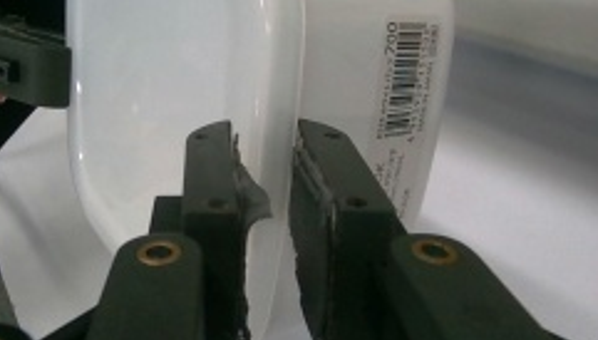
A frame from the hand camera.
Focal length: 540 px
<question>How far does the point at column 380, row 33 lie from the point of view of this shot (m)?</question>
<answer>0.132 meters</answer>
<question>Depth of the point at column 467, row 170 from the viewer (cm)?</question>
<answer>26.0 centimeters</answer>
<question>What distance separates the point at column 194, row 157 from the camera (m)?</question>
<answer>0.089 meters</answer>
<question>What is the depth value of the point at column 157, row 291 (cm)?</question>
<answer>5.9 centimeters</answer>
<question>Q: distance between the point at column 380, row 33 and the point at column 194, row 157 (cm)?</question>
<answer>6.5 centimeters</answer>
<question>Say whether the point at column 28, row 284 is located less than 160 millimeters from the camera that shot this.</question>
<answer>no</answer>
